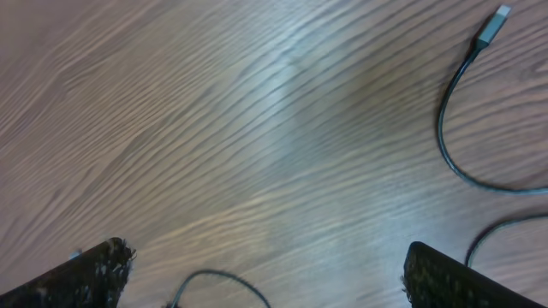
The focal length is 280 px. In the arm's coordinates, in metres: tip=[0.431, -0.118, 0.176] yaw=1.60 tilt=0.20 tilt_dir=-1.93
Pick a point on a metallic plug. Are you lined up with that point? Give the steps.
Metallic plug: pixel (495, 24)
Where the gripper would land: (308, 123)
Gap right in the image: about 0.134 m
Gap up in the image: about 0.085 m
Image right, in the arm's axes = (cos(yaw), sin(yaw)) = (cos(1.60), sin(1.60)) = (-0.029, 1.000)
Image up, in the arm's axes = (-sin(yaw), cos(yaw)) = (-1.000, -0.029)
Move = gap right * image right + gap up * image up = 0.134 * (-0.029, 1.000) + 0.085 * (-1.000, -0.029) = (-0.089, 0.132) m
Target = tip + move = (0.431, -0.118) + (-0.089, 0.132) = (0.342, 0.014) m
Length of the move = sqrt((-0.089)^2 + 0.132^2) = 0.159 m
Lined up (within 0.02 m)? 0.159 >= 0.02, so no
